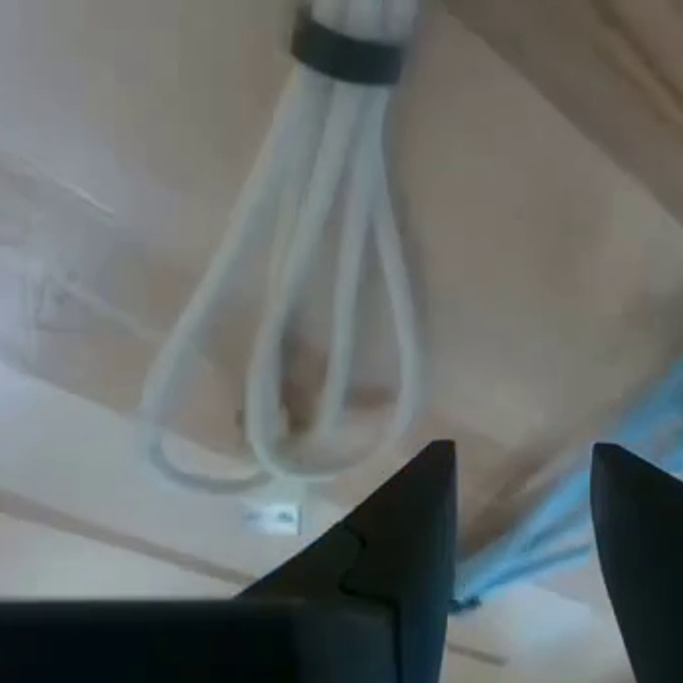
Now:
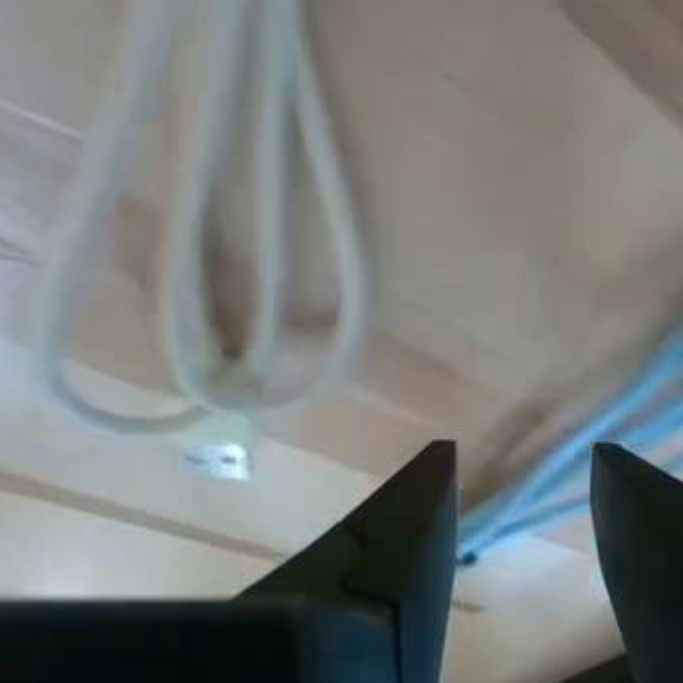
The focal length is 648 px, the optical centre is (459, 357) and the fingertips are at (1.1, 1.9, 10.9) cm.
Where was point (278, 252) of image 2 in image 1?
[348, 336]
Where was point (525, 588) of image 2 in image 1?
[542, 640]
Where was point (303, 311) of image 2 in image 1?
[363, 390]
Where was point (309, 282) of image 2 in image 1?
[369, 366]
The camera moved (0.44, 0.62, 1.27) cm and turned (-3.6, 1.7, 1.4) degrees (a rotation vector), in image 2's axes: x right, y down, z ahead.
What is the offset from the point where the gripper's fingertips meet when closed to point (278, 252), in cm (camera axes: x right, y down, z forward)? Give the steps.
Same point in image 1: (348, 336)
Lens distortion: small
Without the rotation = (348, 336) rotated by (3.6, -1.7, -1.4) degrees = (327, 298)
Shift in x = 327 − 278 = 49 px
Pixels from centre = 327 − 459 = -132 px
Depth = (focal length × move right − pixels from centre × move ahead) / shift = (648 × 0.44 − (-132) × 1.27) / 49 = (285.12 − (-167.64)) / 49 = 452.76 / 49 = 9.2 cm
Right of the camera = (x − centre x) × depth / focal length = (278 − 459) × 9.2 / 648 = -2.6 cm
Down from the camera = (y − centre y) × depth / focal length = (252 − 357) × 9.2 / 648 = -1.5 cm
From the fingertips = (right, down, depth) − fingertips = (-2.6, -1.5, 9.2) − (1.1, 1.9, 10.9) = (-3.7, -3.4, -1.7) cm
Between the fingers? no
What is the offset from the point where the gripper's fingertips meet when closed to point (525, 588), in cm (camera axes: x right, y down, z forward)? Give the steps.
Same point in image 1: (542, 640)
Lens distortion: small
Without the rotation = (542, 640) rotated by (3.6, -1.7, -1.4) degrees = (527, 590)
Shift in x = 527 − 525 = 2 px, too small to triangulate
Depth by eye ≈ 18.5 cm
Right of the camera = (x − centre x) × depth / focal length = (525 − 459) × 18.5 / 648 = 1.9 cm
Down from the camera = (y − centre y) × depth / focal length = (588 − 357) × 18.5 / 648 = 6.6 cm
From the fingertips = (right, down, depth) − fingertips = (1.9, 6.6, 18.5) − (1.1, 1.9, 10.9) = (0.8, 4.7, 7.6) cm
Between the fingers? no
